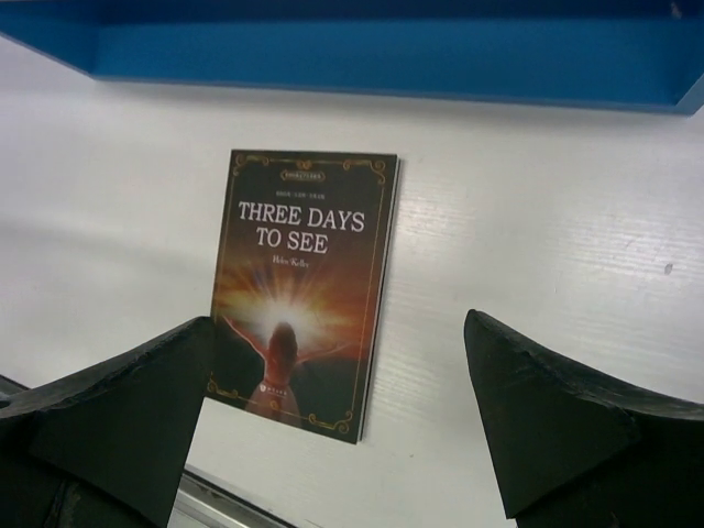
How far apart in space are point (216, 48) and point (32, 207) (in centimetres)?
28.1

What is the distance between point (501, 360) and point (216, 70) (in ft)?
1.150

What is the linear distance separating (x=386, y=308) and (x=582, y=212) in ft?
0.462

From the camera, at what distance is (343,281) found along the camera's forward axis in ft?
1.035

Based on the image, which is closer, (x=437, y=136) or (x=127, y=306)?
(x=437, y=136)

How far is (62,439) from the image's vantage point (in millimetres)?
71

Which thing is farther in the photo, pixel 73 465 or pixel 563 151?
pixel 563 151

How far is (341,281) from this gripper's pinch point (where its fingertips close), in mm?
167

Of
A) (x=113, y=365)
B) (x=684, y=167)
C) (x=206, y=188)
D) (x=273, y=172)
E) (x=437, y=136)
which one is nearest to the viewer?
(x=113, y=365)

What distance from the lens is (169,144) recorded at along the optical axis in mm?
393

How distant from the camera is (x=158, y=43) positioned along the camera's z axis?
390mm

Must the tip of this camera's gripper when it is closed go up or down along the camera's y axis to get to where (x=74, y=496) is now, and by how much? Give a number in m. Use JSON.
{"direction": "down", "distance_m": 0.021}

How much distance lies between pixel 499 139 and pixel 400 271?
0.361 ft

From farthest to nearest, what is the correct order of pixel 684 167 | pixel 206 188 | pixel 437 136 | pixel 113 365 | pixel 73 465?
pixel 206 188 → pixel 437 136 → pixel 684 167 → pixel 113 365 → pixel 73 465

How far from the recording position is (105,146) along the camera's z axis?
0.426 meters

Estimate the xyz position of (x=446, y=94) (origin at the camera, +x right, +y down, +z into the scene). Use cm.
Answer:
(6.2, -11.6, 29.1)

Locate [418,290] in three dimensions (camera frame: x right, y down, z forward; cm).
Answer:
(4.5, 1.7, 30.3)

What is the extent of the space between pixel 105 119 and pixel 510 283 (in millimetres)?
409

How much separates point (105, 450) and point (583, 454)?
3.46 inches

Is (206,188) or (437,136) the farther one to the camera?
(206,188)

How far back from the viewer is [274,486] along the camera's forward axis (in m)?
0.342

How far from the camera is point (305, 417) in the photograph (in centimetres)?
32.3

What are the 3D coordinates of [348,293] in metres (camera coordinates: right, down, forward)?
(-0.004, 0.019, 0.314)

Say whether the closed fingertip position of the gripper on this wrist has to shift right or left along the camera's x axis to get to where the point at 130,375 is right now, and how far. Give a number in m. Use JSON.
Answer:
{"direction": "left", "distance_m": 0.043}

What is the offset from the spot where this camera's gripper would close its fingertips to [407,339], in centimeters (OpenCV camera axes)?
(4.3, 3.2, 15.6)

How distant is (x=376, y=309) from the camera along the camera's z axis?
1.009 ft

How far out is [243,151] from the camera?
35.3 cm
